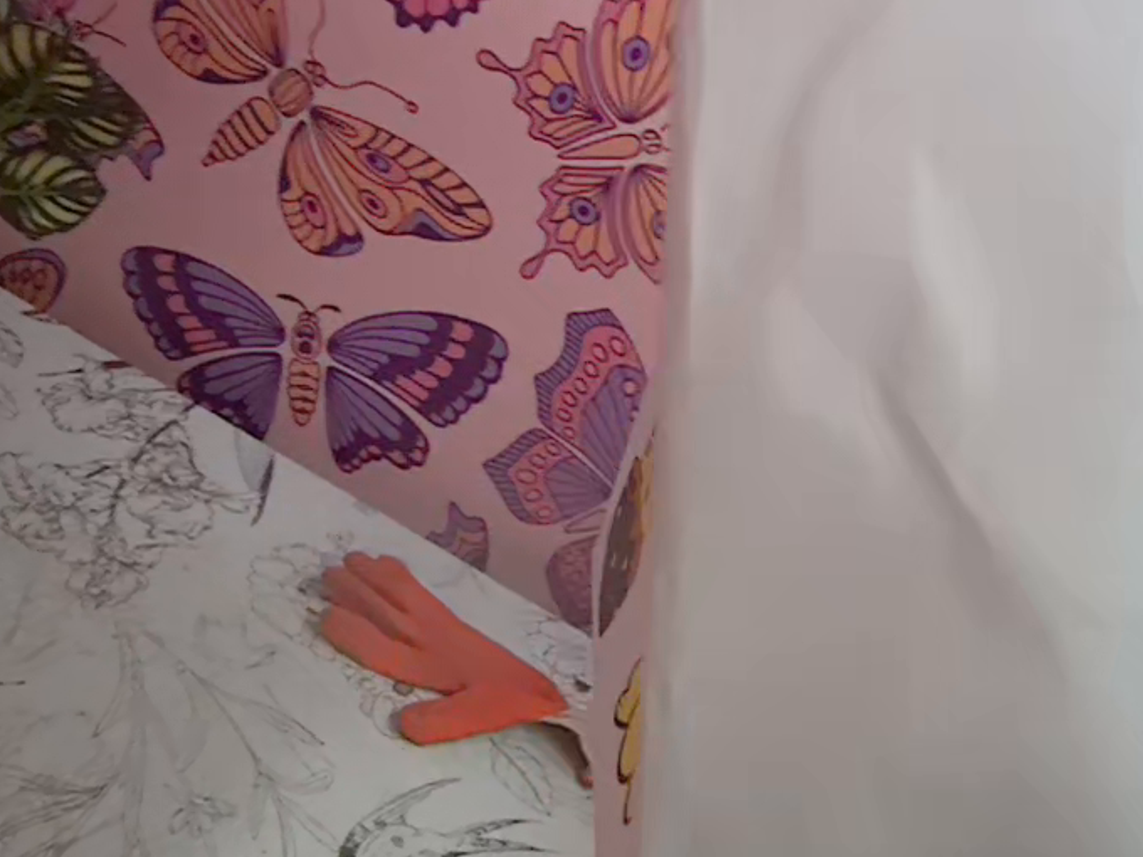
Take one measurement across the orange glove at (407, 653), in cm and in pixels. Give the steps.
Actual size ~ 14.3 cm
Edges: (325, 589), (502, 728)
Apparent size = sqrt((502 - 325)**2 + (728 - 589)**2) = 225 px
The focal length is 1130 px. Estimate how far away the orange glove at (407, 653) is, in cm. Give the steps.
Distance from the camera = focal length * actual size / apparent size = 1130 * 14.3 / 225 = 71.8 cm
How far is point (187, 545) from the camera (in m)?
0.738
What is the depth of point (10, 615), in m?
0.623
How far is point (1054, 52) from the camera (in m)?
0.091
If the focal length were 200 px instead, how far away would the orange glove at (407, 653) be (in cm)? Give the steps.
Distance from the camera = focal length * actual size / apparent size = 200 * 14.3 / 225 = 12.7 cm
